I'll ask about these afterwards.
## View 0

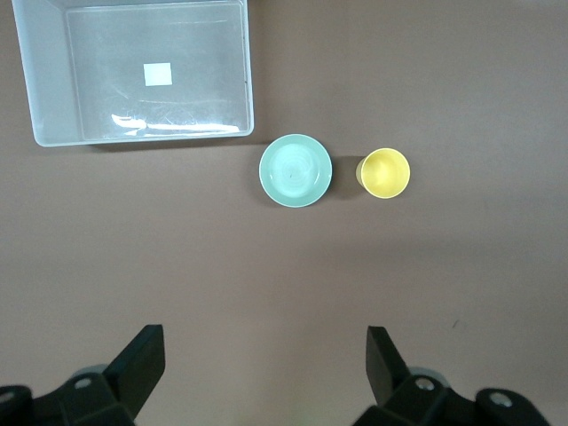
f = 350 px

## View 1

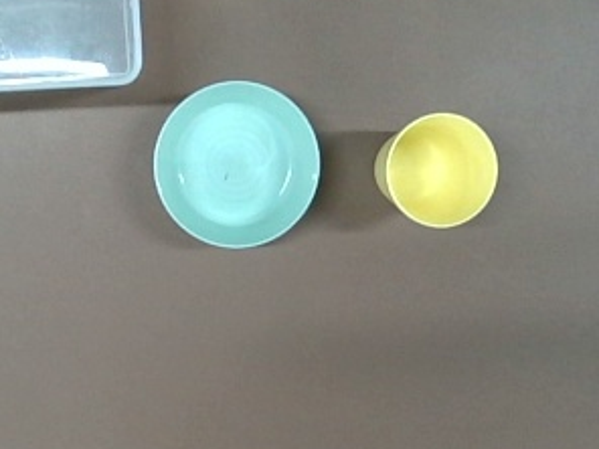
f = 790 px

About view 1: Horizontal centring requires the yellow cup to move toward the left.
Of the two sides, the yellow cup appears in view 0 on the right.
